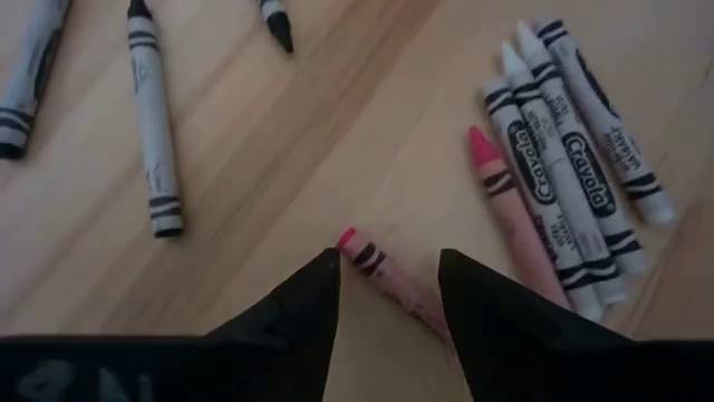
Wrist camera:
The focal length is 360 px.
For the jaws to point directly at the grey crayon seen at (32, 69), the camera frame direction is up.
The red crayon seen at (385, 274) lies at roughly 4 in from the camera.
The horizontal offset in the image from the tool tip to the grey crayon seen at (32, 69) is 5 in left.
